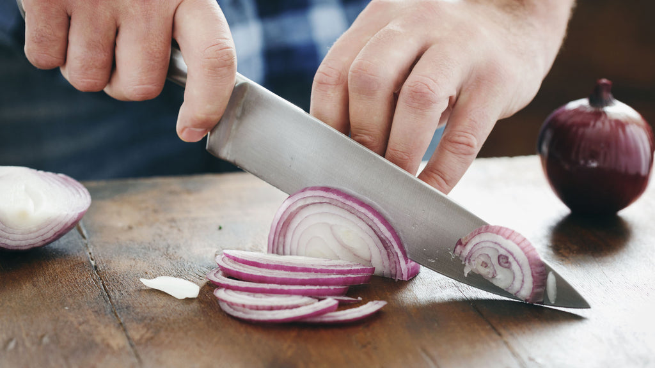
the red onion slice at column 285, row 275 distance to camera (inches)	17
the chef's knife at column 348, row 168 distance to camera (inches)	17
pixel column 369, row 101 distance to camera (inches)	17
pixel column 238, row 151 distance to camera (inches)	18
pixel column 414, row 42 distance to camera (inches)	18
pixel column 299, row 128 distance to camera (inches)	18
